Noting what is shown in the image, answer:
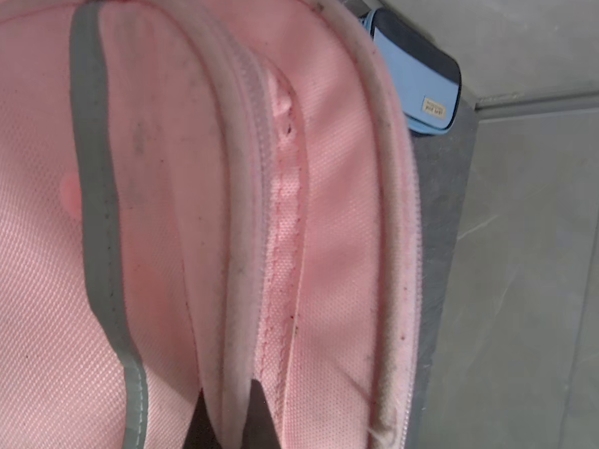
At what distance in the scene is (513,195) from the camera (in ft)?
2.474

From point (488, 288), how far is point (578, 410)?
0.204 m

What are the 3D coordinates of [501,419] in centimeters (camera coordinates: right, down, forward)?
(34.6, 32.4, 70.4)

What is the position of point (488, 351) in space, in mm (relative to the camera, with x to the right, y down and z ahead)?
(343, 222, 734)

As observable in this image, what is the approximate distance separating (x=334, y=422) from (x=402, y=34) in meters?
0.469

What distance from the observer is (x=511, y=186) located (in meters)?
0.760

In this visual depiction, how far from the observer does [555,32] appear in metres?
0.555

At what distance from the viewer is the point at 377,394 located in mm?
101

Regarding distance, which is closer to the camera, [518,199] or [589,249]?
[589,249]

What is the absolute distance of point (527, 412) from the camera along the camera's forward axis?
68.2cm

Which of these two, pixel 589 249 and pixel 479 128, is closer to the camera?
pixel 589 249

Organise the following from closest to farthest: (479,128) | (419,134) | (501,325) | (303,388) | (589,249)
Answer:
(303,388) < (419,134) < (589,249) < (501,325) < (479,128)

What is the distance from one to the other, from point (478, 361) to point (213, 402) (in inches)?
30.73

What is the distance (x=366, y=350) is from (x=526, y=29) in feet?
2.033

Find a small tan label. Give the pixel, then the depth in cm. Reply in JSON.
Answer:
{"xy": [433, 110], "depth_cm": 54.4}

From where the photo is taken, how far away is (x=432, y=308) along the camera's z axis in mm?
705

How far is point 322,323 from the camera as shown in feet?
0.342

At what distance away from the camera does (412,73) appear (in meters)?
0.491
